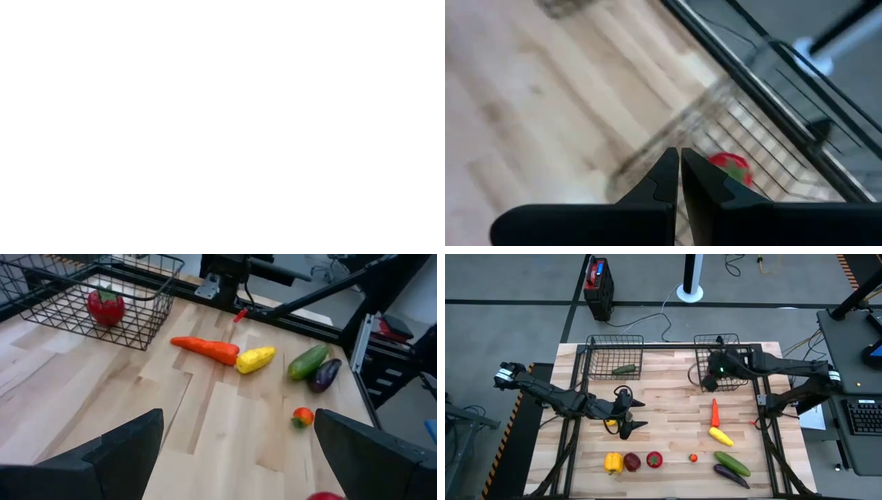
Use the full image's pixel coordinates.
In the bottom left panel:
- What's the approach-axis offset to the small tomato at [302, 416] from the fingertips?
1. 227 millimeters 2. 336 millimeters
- 1
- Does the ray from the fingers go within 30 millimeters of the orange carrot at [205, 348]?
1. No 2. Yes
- 1
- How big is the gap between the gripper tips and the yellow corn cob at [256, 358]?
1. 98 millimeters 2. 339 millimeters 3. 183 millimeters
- 2
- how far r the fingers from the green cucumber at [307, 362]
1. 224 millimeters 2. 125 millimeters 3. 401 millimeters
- 3
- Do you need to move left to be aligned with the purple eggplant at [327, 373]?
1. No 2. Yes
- 1
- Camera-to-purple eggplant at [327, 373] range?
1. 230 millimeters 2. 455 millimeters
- 2
